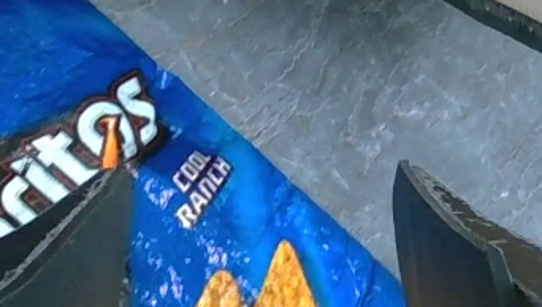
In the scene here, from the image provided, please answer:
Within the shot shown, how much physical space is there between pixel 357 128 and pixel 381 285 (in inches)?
3.47

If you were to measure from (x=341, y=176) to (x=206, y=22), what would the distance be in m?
0.10

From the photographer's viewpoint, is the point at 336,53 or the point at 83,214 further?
the point at 336,53

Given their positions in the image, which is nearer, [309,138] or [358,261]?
[358,261]

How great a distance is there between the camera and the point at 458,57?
40.6 centimetres

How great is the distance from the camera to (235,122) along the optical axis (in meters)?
0.32

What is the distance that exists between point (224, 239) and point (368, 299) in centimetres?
7.3

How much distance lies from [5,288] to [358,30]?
1.041 ft

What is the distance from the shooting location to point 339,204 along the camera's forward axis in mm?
335

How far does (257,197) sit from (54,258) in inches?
7.24

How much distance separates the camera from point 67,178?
0.24 m

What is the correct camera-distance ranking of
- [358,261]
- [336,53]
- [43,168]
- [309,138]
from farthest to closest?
[336,53] → [309,138] → [358,261] → [43,168]

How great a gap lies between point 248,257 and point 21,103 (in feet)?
0.33

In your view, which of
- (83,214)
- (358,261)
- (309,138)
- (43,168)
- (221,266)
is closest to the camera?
(83,214)

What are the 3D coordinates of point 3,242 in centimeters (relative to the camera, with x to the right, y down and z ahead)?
(-3.9, 1.3, 10.0)

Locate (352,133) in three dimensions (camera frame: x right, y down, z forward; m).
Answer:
(0.042, -0.011, 0.353)

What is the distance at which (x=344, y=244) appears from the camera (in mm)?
299

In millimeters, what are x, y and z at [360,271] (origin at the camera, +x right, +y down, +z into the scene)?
(38, 50, 298)

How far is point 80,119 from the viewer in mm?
251

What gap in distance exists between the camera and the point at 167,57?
1.047ft

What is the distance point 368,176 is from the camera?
348 mm

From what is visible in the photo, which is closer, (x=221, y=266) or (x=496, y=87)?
(x=221, y=266)

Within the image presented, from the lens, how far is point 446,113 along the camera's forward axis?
0.39 meters
